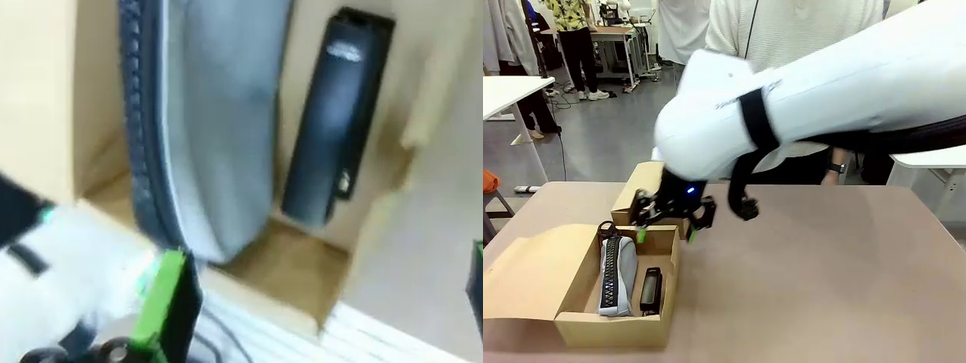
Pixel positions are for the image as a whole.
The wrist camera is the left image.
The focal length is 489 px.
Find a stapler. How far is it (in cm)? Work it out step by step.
Position in the image: (335, 118)
Opposite edges: (304, 111), (370, 128)
Apparent size = √((370 − 304)² + (128 − 111)²) = 68 px
Physical size ≈ 3.5 cm
Depth = focal length × physical size / apparent size = 489 × 3.5 / 68 = 25.2 cm
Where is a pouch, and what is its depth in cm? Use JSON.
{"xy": [214, 105], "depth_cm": 24.1}
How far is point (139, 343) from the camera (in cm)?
9.7
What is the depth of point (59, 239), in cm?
47.2
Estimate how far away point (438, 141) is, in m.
0.276
